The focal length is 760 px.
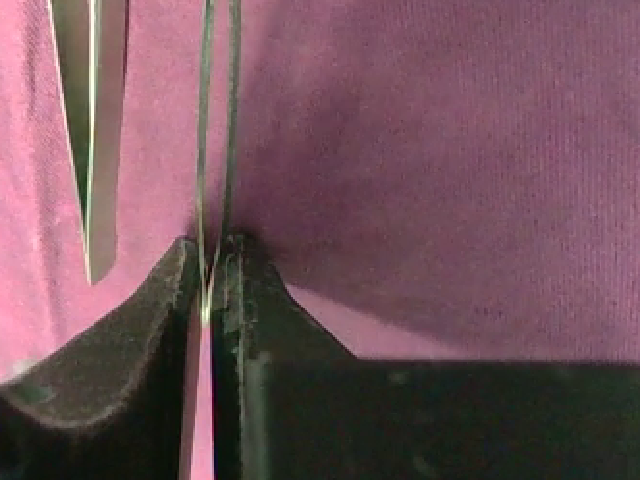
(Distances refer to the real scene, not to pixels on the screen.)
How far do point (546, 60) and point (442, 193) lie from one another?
28 millimetres

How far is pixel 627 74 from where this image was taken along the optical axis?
0.305 feet

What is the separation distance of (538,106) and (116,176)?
0.085 meters

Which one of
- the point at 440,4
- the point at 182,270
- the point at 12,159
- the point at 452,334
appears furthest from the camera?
the point at 12,159

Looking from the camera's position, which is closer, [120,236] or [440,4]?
[440,4]

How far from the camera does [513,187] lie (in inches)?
4.39

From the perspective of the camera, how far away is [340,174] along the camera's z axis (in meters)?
0.124

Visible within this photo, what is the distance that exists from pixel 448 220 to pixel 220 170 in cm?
4.2

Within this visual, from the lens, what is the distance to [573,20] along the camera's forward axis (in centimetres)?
9.1

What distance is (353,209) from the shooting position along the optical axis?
12.8 centimetres

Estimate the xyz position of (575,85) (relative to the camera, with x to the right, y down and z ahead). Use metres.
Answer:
(0.032, -0.020, 0.097)

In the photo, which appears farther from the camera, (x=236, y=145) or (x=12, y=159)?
(x=12, y=159)

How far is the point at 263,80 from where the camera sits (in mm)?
117

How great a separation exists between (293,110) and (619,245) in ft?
0.168

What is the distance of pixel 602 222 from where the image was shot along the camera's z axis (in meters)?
0.109

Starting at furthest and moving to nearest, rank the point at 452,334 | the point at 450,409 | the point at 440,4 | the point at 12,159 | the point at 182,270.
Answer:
the point at 12,159 → the point at 452,334 → the point at 182,270 → the point at 440,4 → the point at 450,409

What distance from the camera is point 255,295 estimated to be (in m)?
0.107

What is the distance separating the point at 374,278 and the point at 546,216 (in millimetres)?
35

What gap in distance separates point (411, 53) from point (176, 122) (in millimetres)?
48

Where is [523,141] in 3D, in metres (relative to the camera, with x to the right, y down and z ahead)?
(0.028, -0.014, 0.106)

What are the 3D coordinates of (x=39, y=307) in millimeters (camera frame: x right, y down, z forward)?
(-77, 19, 206)

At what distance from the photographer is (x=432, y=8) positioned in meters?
0.098

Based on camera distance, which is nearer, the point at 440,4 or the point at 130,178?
the point at 440,4
